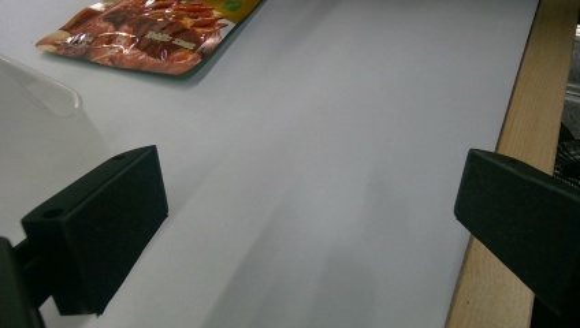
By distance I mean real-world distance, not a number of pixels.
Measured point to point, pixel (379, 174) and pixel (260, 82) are 106 mm apart.
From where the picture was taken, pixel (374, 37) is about 230 mm away.
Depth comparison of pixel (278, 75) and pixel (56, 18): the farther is pixel (56, 18).
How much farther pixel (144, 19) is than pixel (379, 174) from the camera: 94 mm.
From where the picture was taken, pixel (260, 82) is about 209 mm away.
